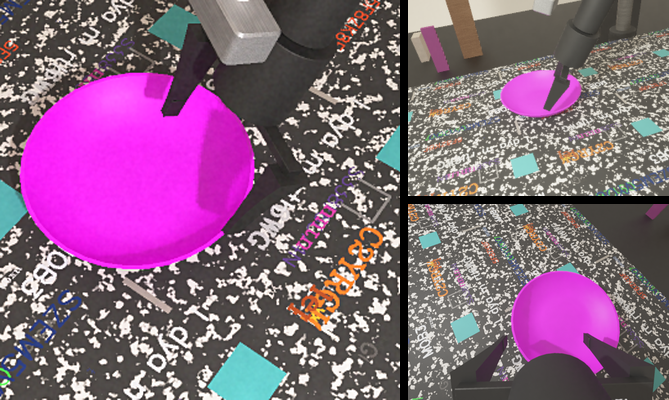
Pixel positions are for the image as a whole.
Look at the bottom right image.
depth diff the point at (472, 259) - the bowl at pixel (563, 317) - 3.9 centimetres
depth diff the point at (472, 229) - the point at (436, 351) - 9.7 centimetres
depth diff the point at (414, 231) - the point at (437, 299) - 5.5 centimetres
range delta the point at (541, 222) minus the point at (473, 314) - 9.4 centimetres
Euclidean the point at (472, 259)–the bowl at pixel (563, 317) - 24.0 centimetres
range the point at (414, 231) to the point at (541, 222) - 31.7 centimetres
